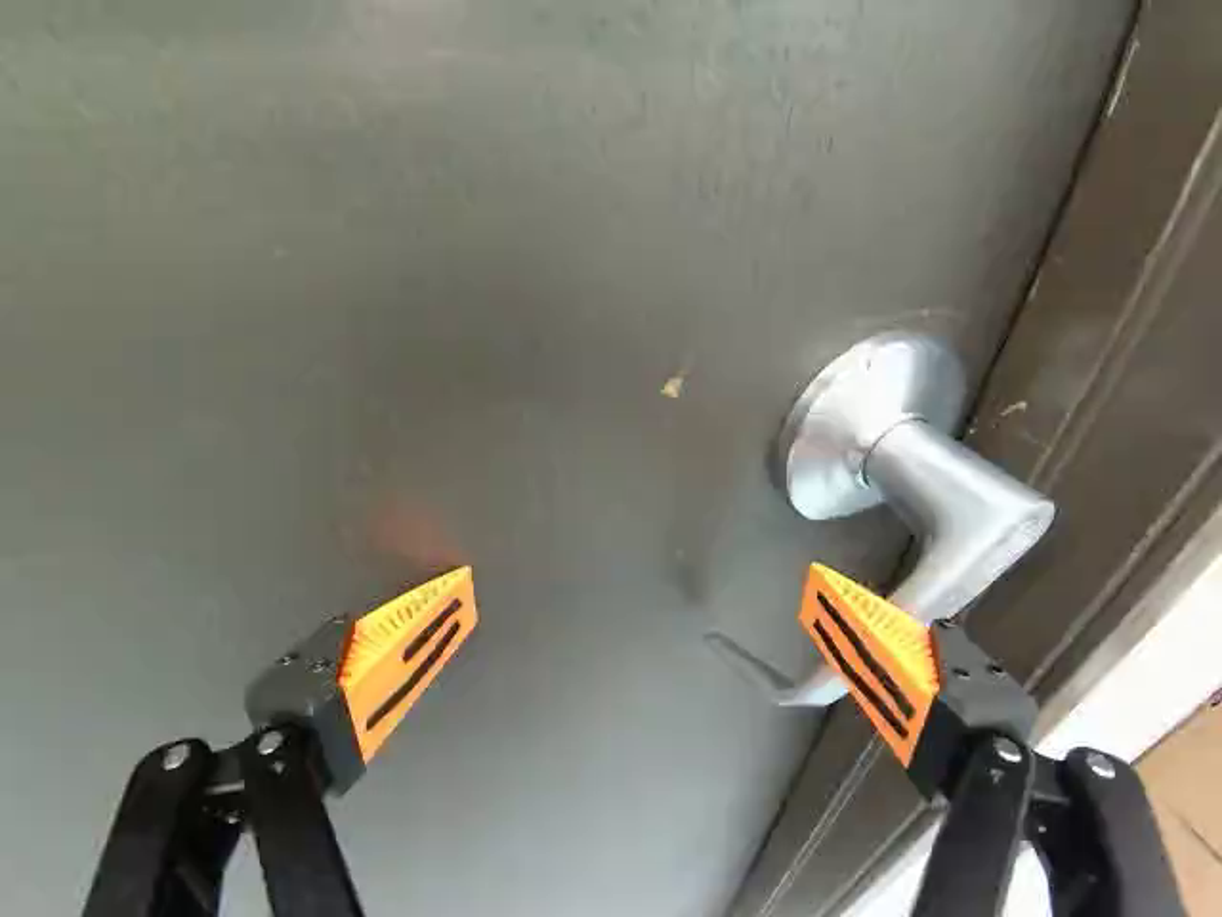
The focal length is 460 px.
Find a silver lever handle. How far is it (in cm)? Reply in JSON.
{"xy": [863, 438], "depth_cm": 17.6}
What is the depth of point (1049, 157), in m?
0.151
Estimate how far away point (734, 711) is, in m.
0.295
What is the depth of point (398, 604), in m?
0.150
